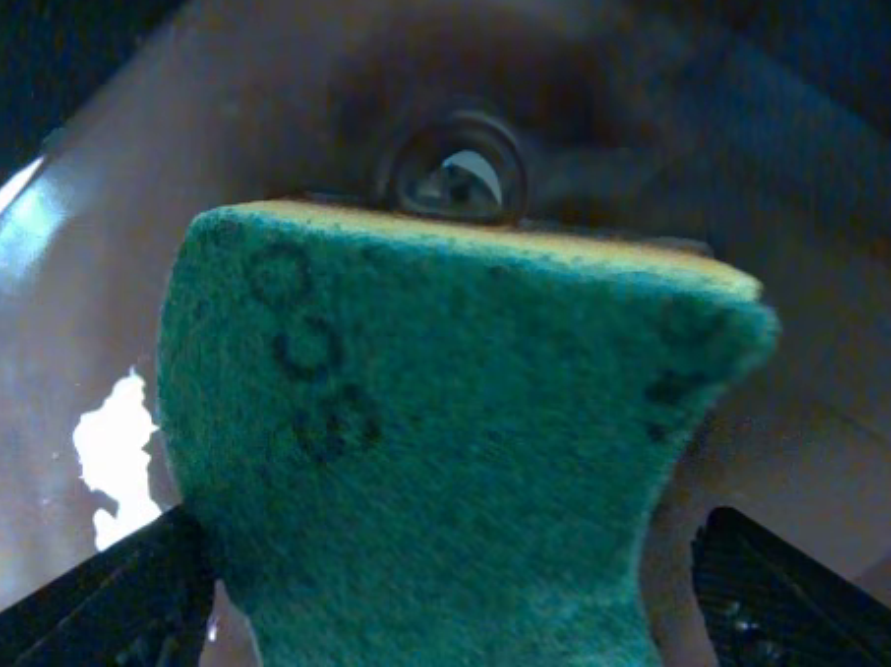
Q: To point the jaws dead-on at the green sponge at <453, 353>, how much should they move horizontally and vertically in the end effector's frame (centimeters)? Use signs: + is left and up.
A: +0.0, +3.6
